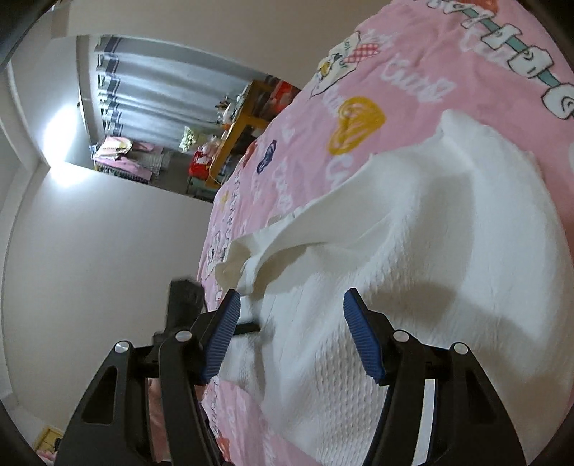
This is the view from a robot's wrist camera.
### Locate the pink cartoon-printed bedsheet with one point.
x=395, y=82

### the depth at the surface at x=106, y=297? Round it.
It's about 1.3 m away.

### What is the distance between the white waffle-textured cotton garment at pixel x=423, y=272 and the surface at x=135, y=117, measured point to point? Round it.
Somewhere around 2.9 m.

